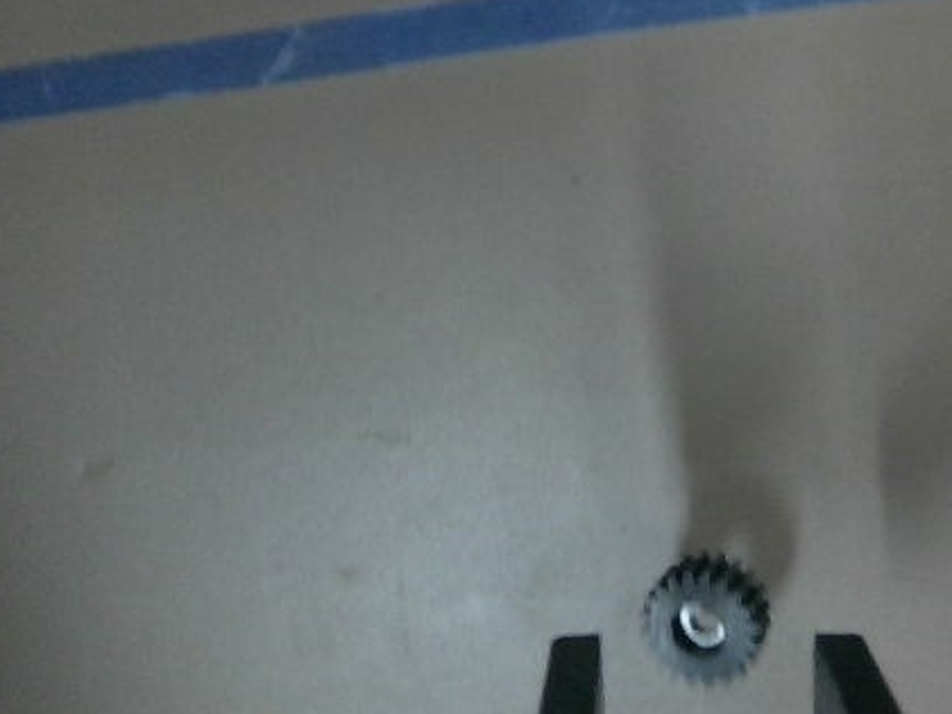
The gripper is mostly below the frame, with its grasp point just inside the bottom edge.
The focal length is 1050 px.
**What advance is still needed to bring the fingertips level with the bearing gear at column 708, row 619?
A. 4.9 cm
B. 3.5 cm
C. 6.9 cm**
B. 3.5 cm

